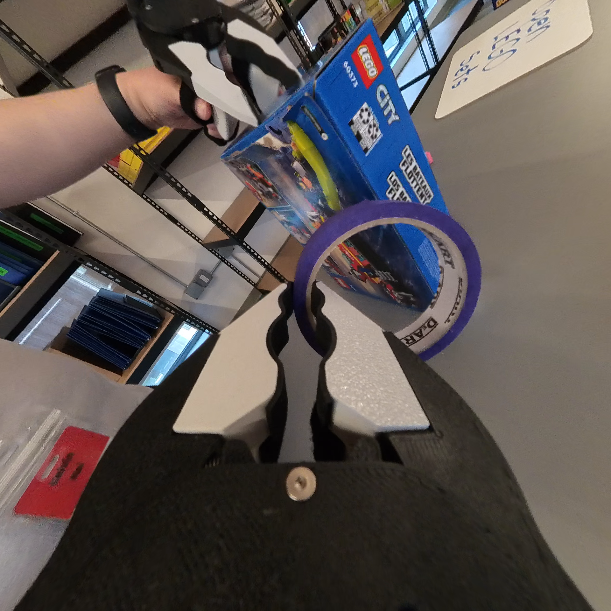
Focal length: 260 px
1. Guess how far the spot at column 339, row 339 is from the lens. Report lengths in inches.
3.6 inches
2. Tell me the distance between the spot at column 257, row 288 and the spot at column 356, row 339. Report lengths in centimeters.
218.2 centimeters
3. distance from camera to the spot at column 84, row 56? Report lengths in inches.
56.2 inches
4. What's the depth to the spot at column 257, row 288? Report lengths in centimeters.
222.3 centimeters
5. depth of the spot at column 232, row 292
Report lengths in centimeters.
217.4 centimeters
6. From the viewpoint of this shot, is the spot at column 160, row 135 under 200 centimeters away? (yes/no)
Yes
